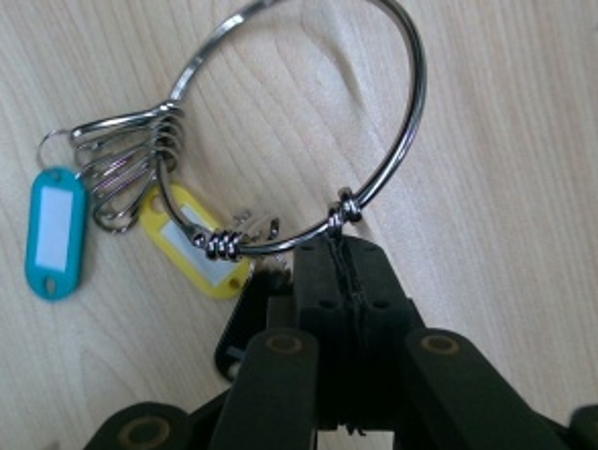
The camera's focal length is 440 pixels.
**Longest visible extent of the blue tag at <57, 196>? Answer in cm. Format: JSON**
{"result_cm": 4.4}

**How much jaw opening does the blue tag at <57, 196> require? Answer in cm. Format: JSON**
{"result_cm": 1.7}

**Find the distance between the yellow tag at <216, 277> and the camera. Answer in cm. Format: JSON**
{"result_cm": 15.5}

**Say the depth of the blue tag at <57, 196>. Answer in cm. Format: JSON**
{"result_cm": 14.4}

